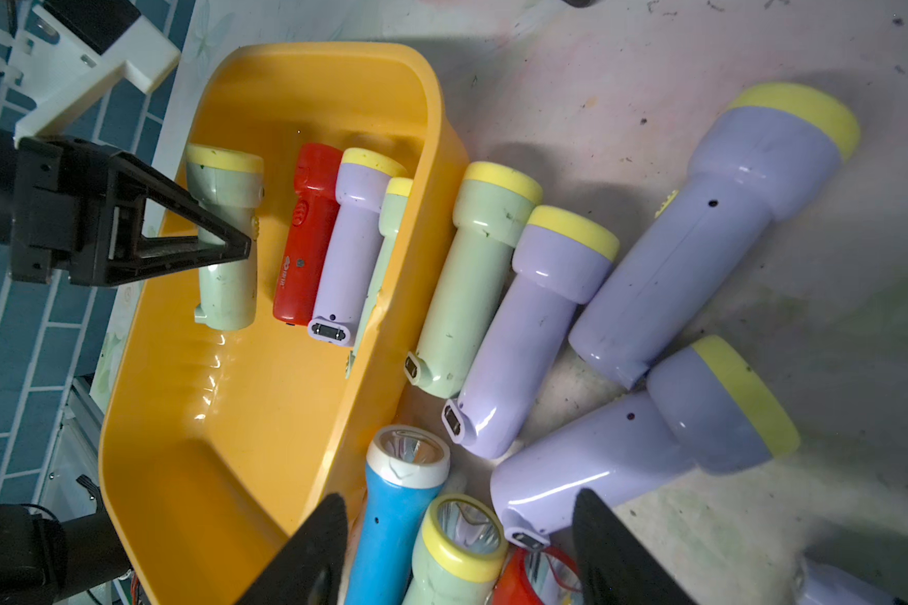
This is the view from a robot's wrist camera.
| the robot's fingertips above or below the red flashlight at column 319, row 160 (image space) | below |
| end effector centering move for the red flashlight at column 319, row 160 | left by 9.1 centimetres, then up by 6.5 centimetres |
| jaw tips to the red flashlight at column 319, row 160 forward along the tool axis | 19.2 centimetres |
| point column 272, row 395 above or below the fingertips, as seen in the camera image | above |
